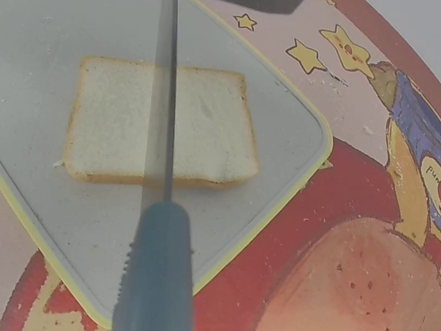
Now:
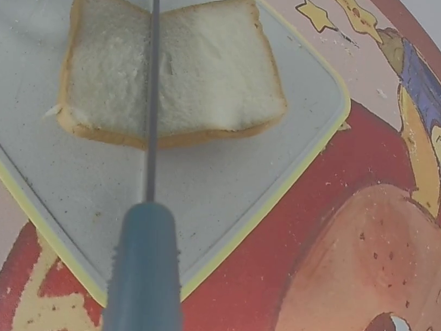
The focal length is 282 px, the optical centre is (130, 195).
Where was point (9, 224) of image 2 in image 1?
[22, 251]
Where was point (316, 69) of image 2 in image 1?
[300, 112]
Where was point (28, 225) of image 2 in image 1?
[37, 253]
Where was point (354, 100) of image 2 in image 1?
[338, 139]
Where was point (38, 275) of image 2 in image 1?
[44, 295]
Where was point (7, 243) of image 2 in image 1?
[20, 267]
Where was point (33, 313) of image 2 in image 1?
[39, 326]
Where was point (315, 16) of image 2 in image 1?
[305, 57]
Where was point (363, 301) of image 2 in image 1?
[339, 327]
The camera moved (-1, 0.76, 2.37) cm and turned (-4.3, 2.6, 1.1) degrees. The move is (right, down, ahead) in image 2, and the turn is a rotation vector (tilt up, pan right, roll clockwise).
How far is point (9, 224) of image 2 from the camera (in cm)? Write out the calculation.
Same point in image 1: (22, 251)
Lens distortion: too large to triangulate
Estimated depth: about 11.5 cm
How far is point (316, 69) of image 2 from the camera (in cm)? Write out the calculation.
Same point in image 1: (300, 112)
Lens distortion: too large to triangulate
Estimated depth: about 15.6 cm
